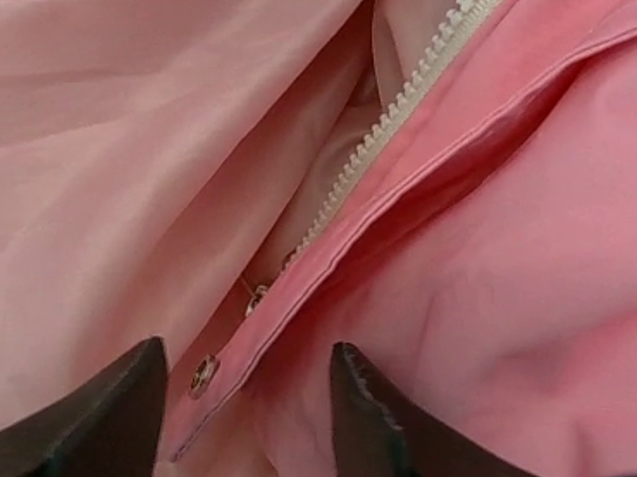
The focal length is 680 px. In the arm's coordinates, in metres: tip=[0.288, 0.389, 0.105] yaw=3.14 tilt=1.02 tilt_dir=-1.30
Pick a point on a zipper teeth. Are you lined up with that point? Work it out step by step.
Zipper teeth: pixel (469, 12)
Going straight down, the gripper lands at: (254, 360)
Offset right in the picture ≈ 0.048 m
Offset up in the picture ≈ 0.074 m
Picture right, in the arm's axes = (cos(yaw), sin(yaw)) = (cos(3.14), sin(3.14)) = (-1.000, 0.002)
Picture up, in the arm's axes = (-sin(yaw), cos(yaw)) = (-0.002, -1.000)
Move = offset right · picture right + offset up · picture up = 0.048 · (-1.000, 0.002) + 0.074 · (-0.002, -1.000) = (-0.048, -0.074) m
Goal = tip + move = (0.288, 0.389) + (-0.048, -0.074) = (0.240, 0.315) m
Length of the move = √((-0.048)² + (-0.074)²) = 0.088 m
Lined up (within 0.02 m)? 0.088 ≥ 0.02, so no
